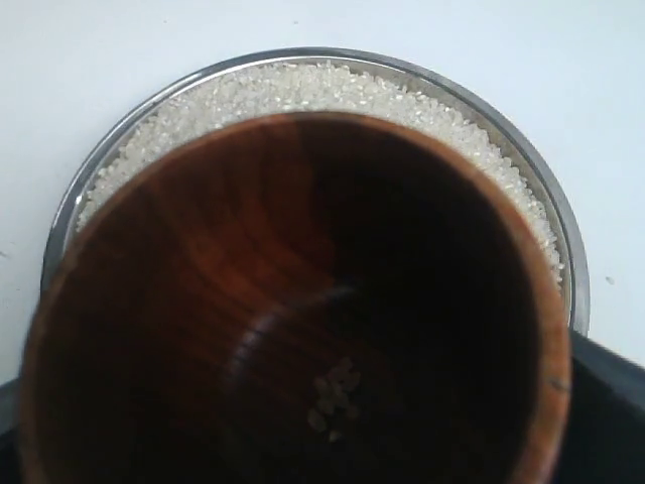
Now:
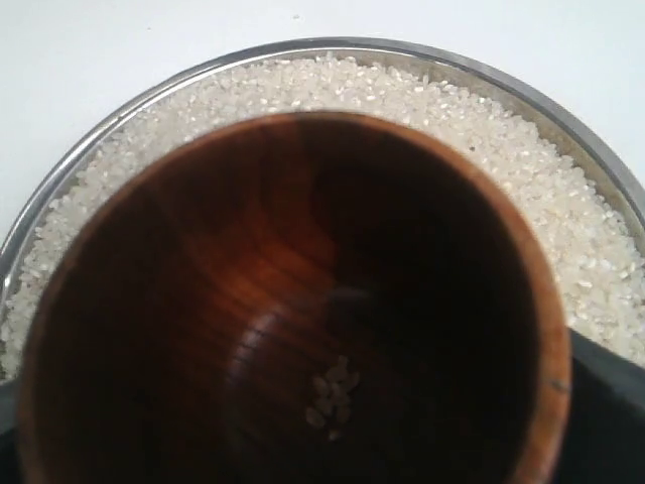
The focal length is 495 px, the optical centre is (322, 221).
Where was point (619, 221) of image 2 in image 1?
[540, 209]
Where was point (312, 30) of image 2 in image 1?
[308, 35]
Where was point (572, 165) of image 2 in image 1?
[511, 165]
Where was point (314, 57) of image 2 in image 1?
[316, 64]
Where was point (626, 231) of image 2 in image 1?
[545, 216]
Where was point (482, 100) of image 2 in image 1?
[447, 109]
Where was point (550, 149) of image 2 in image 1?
[496, 152]
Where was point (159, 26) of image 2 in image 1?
[173, 20]
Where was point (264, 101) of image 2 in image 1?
[278, 99]
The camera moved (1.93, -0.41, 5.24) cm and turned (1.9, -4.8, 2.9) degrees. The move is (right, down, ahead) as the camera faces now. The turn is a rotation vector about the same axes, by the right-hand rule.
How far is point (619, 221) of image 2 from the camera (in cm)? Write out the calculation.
Match in image 1: (540, 209)
Lens distortion: small
With the camera's turn undone = (540, 209) rotated by (-1.9, 4.8, -2.9) degrees = (591, 213)
Parallax in x = 591 − 619 = -28 px
Pixels from centre = 591 − 322 = 269 px
Depth = (focal length × move right − pixels from centre × move ahead) ÷ parallax = (495 × 1.93 − 269 × 5.24) ÷ (-28) = (955.35 − 1409.56) ÷ (-28) = -454.21 ÷ (-28) = 16.2 cm
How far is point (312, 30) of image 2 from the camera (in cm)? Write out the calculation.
Match in image 1: (308, 35)
Lens distortion: small
With the camera's turn undone = (308, 35) rotated by (-1.9, 4.8, -2.9) degrees = (341, 53)
Parallax in x = 341 − 312 = 29 px
Pixels from centre = 341 − 322 = 19 px
Depth = (focal length × move right − pixels from centre × move ahead) ÷ parallax = (495 × 1.93 − 19 × 5.24) ÷ 29 = (955.35 − 99.56) ÷ 29 = 855.79 ÷ 29 = 29.5 cm
